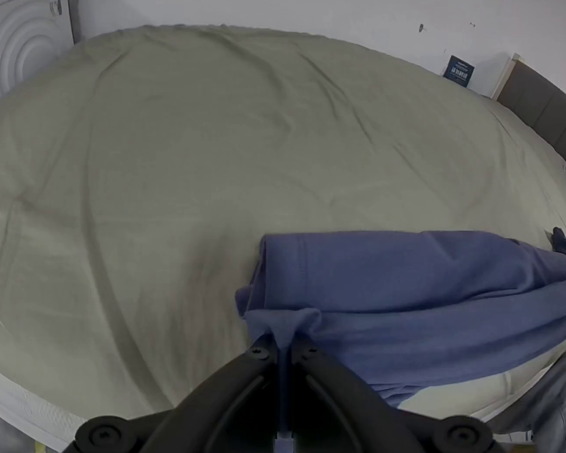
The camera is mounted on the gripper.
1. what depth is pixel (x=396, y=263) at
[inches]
About 5.8in.
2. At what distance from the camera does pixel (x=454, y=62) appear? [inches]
About 35.0in.
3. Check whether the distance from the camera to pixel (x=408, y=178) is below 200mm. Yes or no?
No.
